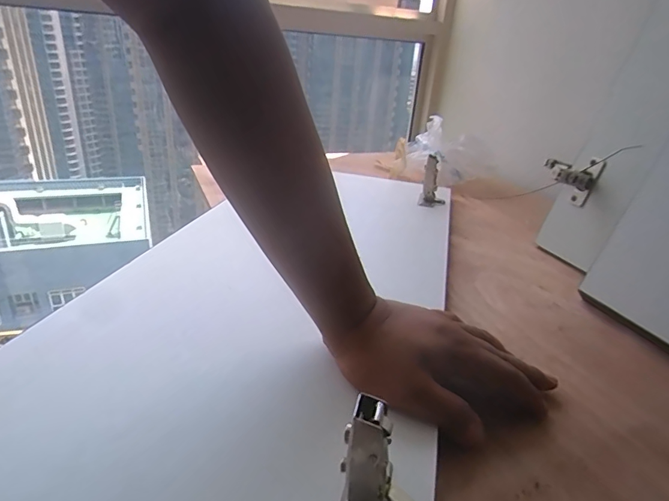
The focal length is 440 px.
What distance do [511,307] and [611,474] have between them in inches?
7.71

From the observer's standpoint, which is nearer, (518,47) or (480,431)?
(480,431)

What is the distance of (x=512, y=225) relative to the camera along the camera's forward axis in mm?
672

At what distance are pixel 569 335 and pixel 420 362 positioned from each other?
217 mm

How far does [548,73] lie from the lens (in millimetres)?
631

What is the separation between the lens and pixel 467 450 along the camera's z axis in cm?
28.5

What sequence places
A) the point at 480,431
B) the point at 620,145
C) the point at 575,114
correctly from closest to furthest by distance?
the point at 480,431, the point at 620,145, the point at 575,114

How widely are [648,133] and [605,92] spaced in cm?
6.2

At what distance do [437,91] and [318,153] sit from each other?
98.3cm

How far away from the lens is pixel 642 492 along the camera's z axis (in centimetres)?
27.9

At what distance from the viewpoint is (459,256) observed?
0.57 metres

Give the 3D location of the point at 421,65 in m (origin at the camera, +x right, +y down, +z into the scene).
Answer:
(0.239, -0.509, 1.215)

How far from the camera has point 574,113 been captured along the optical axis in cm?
58.2

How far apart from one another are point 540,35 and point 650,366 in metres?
0.54

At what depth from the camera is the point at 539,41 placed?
27.38 inches

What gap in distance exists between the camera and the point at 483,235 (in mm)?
639

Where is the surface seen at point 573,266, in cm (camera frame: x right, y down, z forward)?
(29.9, 2.0, 55.4)

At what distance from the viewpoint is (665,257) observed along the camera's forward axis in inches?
21.77

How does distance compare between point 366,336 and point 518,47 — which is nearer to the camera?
point 366,336

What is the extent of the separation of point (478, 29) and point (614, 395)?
89.0 centimetres

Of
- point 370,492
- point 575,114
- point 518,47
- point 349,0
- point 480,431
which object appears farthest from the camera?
point 349,0

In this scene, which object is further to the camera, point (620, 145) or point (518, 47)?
point (518, 47)

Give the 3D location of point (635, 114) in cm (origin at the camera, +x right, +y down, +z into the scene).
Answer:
(28.7, -12.9, 42.1)
